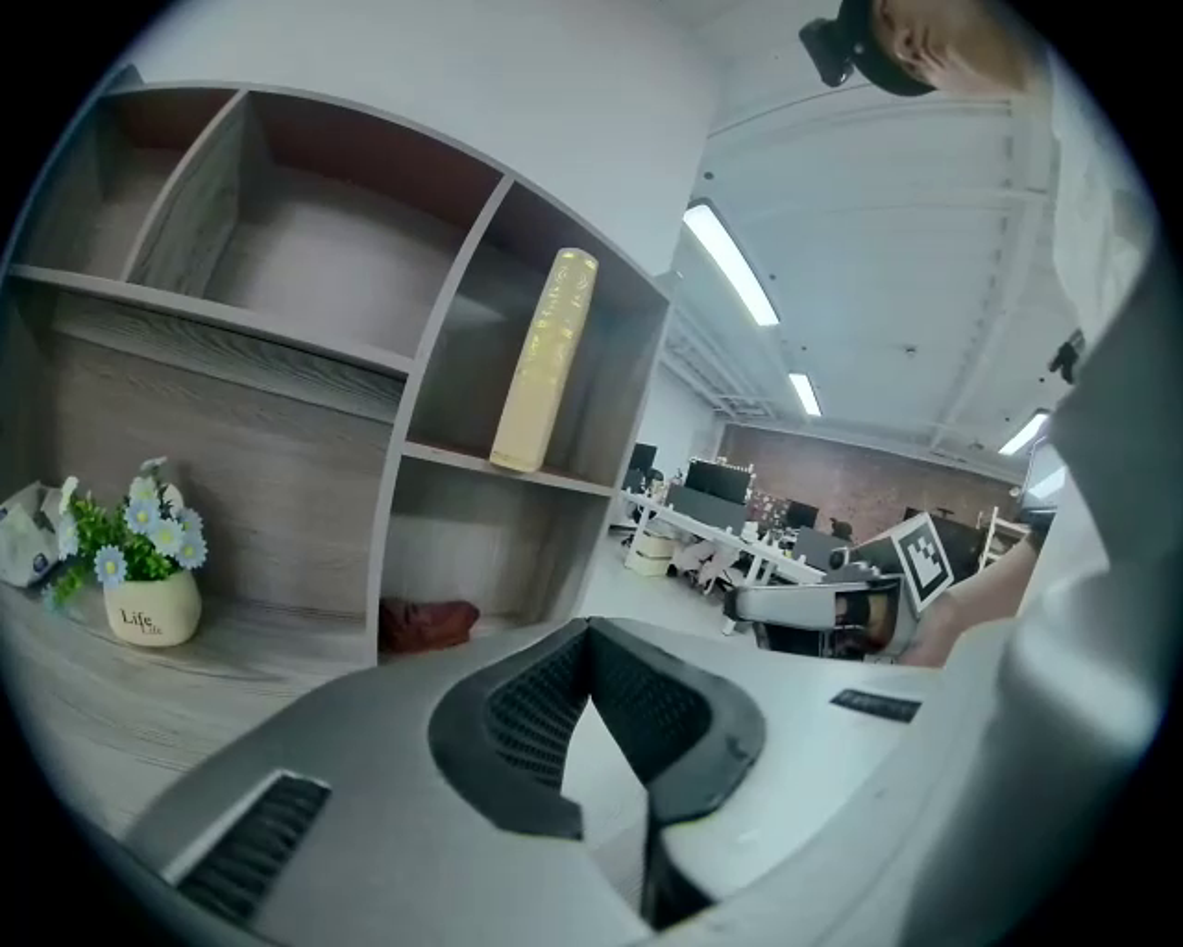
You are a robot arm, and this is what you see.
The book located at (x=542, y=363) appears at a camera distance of 24.1 cm.
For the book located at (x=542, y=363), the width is 4.8 cm.
